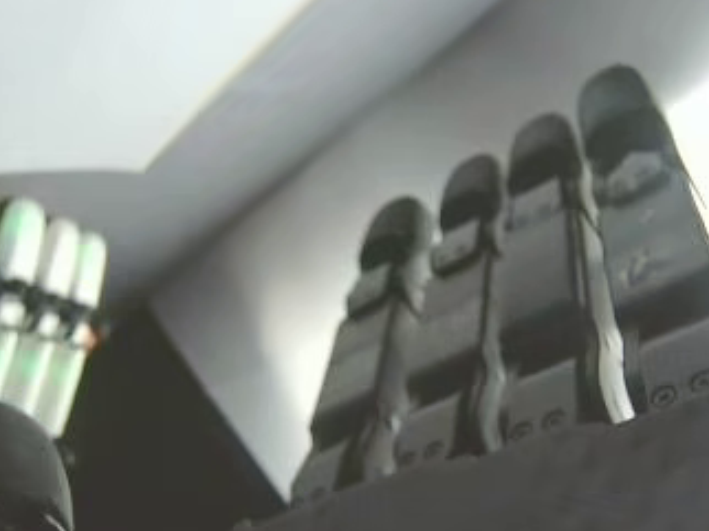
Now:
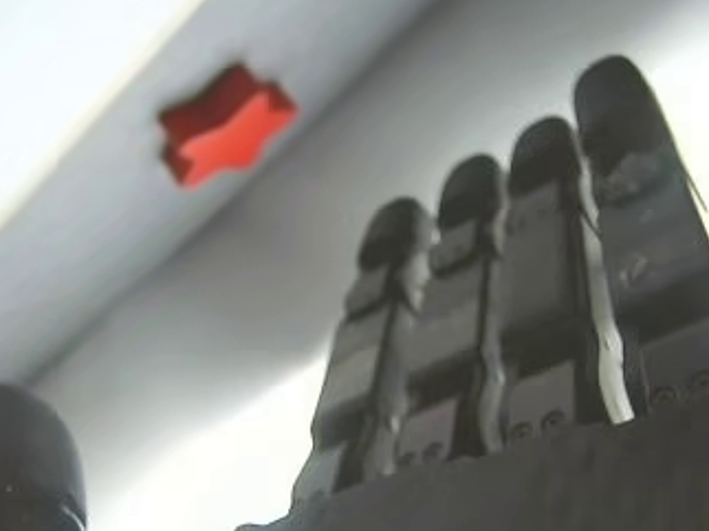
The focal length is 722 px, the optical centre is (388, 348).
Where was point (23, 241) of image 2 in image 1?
[334, 6]
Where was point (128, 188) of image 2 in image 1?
out of view
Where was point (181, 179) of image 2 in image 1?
out of view
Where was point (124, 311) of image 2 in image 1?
[371, 121]
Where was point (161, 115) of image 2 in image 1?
out of view
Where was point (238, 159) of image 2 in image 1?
out of view
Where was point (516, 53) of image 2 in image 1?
out of view
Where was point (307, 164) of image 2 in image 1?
out of view
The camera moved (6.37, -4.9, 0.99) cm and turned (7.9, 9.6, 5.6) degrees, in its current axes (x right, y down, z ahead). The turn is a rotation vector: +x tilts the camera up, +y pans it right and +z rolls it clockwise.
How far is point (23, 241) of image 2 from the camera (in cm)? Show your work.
Match in image 1: (334, 6)
Lens distortion: small
Without the rotation = (334, 6) rotated by (-7.9, -9.6, -5.6) degrees = (188, 125)
Parallax in x = 188 − 23 = 165 px
Pixels from centre = 188 − 388 = -200 px
Depth = (focal length × move right − pixels from centre × move ahead) ÷ parallax = (722 × 6.37 − (-200) × 0.99) ÷ 165 = (4599.14 − (-198)) ÷ 165 = 4797.14 ÷ 165 = 29.1 cm
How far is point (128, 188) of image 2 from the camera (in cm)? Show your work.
Match in image 1: out of view, so can't triangulate
Depth by eye ≈ 31.1 cm
